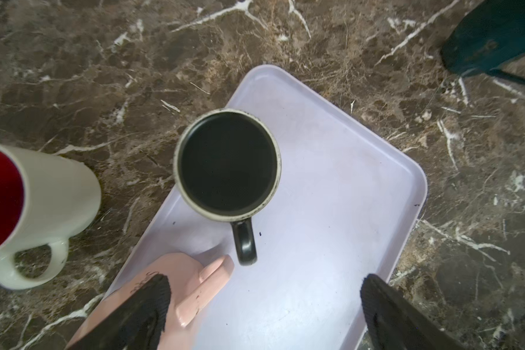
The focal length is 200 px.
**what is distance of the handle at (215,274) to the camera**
Approximately 17.4 cm.

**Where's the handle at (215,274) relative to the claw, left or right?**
Left.

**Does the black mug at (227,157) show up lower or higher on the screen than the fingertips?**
The black mug at (227,157) is higher in the 2D image.

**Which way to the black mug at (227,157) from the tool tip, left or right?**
The black mug at (227,157)? left.

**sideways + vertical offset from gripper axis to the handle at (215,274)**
You'd move 4.2 cm to the left and 6.4 cm down.

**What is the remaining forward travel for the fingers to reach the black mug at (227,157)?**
7.6 cm or so.

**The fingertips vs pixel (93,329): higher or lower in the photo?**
In the photo, the fingertips appear higher than pixel (93,329).

